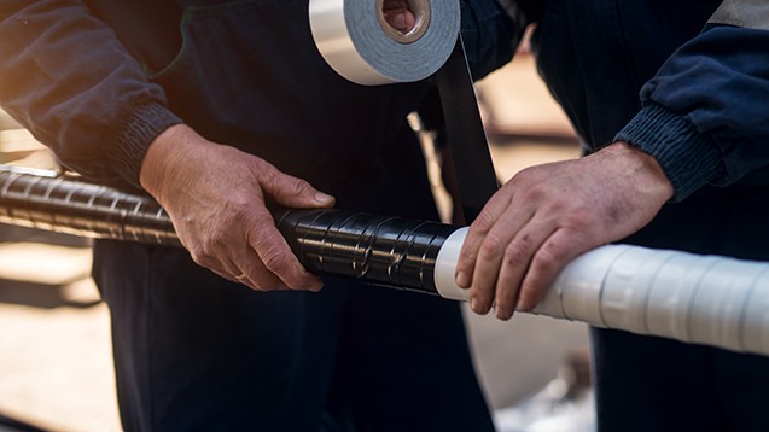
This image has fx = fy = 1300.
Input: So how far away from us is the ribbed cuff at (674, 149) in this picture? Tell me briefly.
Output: 90.3 cm.
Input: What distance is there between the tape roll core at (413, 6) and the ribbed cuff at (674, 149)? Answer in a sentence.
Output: It comes to 21.6 cm.
